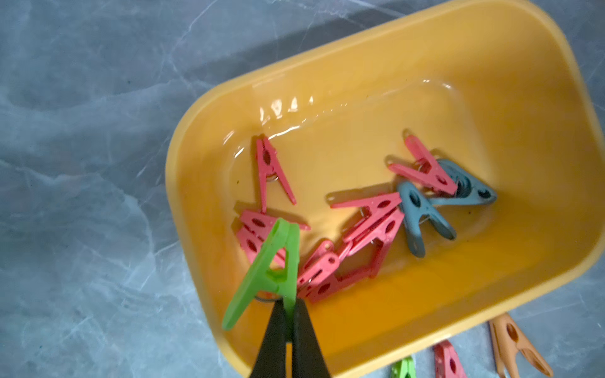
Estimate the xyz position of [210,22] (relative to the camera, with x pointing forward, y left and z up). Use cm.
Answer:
(18.5, 7.3, 13.8)

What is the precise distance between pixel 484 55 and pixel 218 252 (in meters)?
0.229

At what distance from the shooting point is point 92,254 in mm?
172

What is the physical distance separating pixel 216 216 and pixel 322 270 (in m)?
0.090

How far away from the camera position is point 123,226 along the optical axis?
0.572ft

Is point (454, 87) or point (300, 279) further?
point (454, 87)

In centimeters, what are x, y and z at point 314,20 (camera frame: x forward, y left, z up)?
(19.0, -1.9, 14.3)

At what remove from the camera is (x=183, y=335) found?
173 millimetres

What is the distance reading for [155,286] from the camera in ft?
0.568

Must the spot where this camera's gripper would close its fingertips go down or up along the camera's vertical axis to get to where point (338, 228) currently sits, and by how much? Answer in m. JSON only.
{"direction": "up", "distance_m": 0.020}

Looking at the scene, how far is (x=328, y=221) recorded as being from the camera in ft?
0.585

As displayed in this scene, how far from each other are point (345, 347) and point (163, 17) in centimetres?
27.8

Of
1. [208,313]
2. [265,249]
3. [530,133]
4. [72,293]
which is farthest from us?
[72,293]

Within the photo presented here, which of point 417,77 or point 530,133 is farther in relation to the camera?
point 417,77

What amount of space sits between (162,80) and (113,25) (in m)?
0.062

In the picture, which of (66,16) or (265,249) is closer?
(265,249)

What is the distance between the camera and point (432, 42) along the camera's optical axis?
0.464ft

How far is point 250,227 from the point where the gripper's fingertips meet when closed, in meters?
0.081

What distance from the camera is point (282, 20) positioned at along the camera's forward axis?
7.42 inches

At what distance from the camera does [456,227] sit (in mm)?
179

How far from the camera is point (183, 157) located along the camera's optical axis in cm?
11.8

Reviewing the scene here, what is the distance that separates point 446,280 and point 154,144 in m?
0.246

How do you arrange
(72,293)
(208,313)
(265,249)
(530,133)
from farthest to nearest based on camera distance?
(72,293)
(530,133)
(208,313)
(265,249)

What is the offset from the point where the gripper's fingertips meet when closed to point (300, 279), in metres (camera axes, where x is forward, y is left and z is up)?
(0.065, -0.005, -0.014)

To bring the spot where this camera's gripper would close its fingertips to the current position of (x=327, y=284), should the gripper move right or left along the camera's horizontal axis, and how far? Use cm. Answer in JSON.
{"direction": "right", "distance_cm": 2.8}

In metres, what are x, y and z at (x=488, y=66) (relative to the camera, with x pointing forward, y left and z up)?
(0.154, -0.143, 0.085)

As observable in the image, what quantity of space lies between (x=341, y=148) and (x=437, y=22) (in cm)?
9.3
